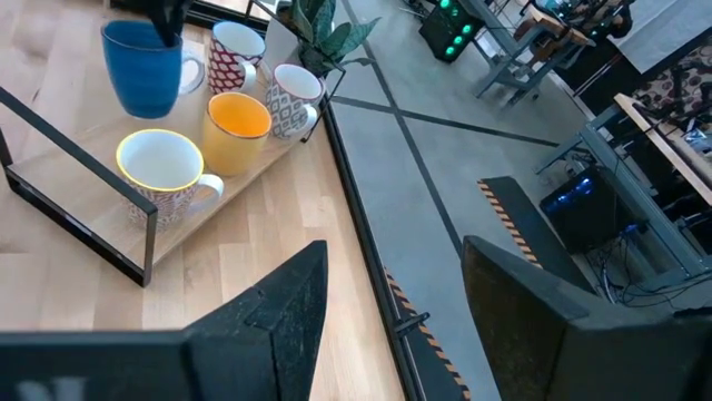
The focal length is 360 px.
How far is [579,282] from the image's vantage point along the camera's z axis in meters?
2.26

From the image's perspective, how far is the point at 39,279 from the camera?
0.40 metres

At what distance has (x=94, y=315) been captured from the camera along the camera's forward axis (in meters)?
0.40

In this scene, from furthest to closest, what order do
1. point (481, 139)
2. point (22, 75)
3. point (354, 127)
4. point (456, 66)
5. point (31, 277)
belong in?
point (456, 66)
point (481, 139)
point (354, 127)
point (22, 75)
point (31, 277)

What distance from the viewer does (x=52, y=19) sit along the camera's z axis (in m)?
0.60

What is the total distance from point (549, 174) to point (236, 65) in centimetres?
298.5

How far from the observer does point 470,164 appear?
8.125 ft

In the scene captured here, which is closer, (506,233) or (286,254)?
(286,254)

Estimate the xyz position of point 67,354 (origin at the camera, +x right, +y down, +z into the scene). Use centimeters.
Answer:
(-2.8, 1.5, 3.5)

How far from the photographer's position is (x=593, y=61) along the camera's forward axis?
156.69 inches

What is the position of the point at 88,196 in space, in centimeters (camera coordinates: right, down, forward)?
(-31.5, -0.3, 42.6)

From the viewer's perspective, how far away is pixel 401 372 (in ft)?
1.71

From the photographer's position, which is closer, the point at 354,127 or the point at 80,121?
the point at 80,121

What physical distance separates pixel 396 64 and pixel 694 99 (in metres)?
1.95

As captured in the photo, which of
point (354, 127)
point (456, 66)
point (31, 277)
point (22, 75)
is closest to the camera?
point (31, 277)

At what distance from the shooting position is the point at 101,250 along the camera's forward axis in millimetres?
426

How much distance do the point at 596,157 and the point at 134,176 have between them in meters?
2.87

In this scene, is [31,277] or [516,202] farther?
[516,202]

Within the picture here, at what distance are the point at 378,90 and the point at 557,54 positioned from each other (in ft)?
6.56

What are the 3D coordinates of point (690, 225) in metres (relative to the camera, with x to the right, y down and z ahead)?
(1.979, 0.158, 2.109)

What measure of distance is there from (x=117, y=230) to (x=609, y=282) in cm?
276.8

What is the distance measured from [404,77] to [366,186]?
125.9 centimetres

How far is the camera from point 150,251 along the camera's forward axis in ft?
1.22
